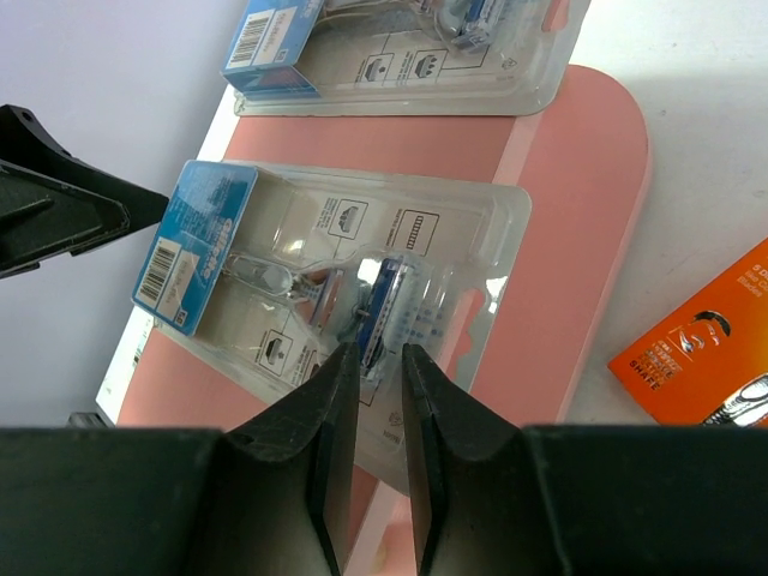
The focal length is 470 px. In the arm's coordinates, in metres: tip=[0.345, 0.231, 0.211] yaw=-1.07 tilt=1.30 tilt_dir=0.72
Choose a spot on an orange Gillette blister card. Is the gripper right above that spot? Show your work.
Orange Gillette blister card: pixel (697, 371)
Where the gripper would land: (384, 349)
Error right in the image: about 0.076 m
Error up in the image: about 0.011 m, after correcting for the viewing angle (in raw pixels, the point is below the landing spot)
Image right, in the arm's axes = (cos(yaw), sin(yaw)) = (cos(-1.07), sin(-1.07)) = (0.480, -0.877)
Image up, in the arm's axes = (-sin(yaw), cos(yaw)) = (0.877, 0.480)
Move = error right * image right + error up * image up = 0.076 * (0.480, -0.877) + 0.011 * (0.877, 0.480) = (0.046, -0.061) m
Goal = tip + move = (0.345, 0.231) + (0.046, -0.061) = (0.391, 0.170) m
Distance to move = sqrt(0.046^2 + (-0.061)^2) = 0.076 m
Lined up (within 0.02 m)? 0.076 >= 0.02, so no
